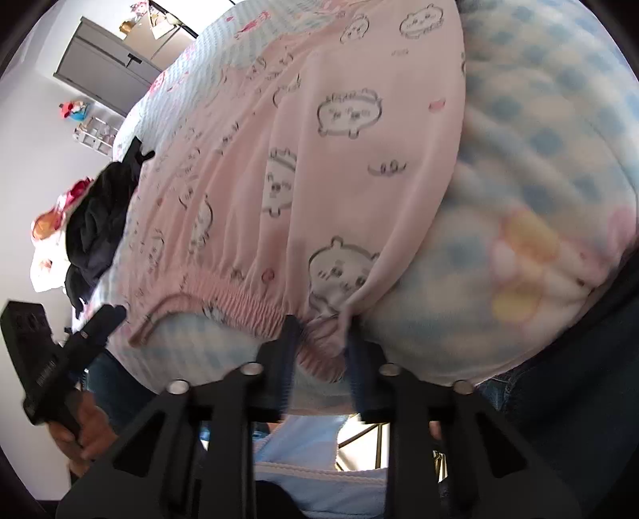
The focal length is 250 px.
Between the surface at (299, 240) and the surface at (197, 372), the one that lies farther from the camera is the surface at (197, 372).
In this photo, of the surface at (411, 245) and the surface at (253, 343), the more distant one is the surface at (253, 343).
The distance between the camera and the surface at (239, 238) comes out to 17.3 cm.
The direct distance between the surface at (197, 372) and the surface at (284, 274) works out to 11.9 cm.
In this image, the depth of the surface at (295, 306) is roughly 13.2 cm.
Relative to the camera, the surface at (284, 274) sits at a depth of 14.4 cm.
